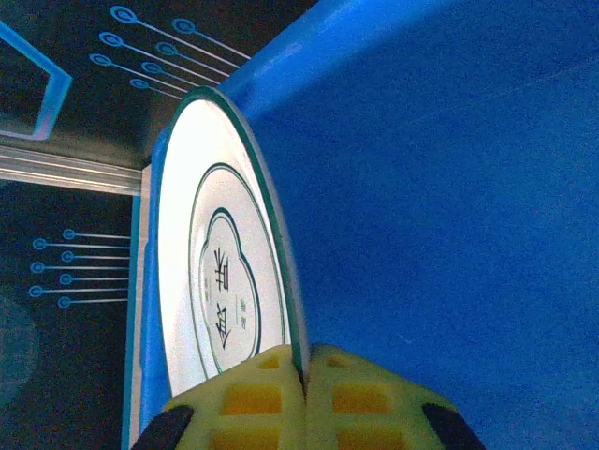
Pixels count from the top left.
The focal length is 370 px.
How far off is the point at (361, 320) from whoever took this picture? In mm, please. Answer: 223mm
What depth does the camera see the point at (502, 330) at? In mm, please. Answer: 162mm
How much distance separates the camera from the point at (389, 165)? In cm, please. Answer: 21.4cm
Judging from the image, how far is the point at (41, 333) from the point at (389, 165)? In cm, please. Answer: 60.6cm
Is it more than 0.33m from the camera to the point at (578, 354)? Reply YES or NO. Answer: NO
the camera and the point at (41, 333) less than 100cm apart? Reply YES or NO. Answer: YES
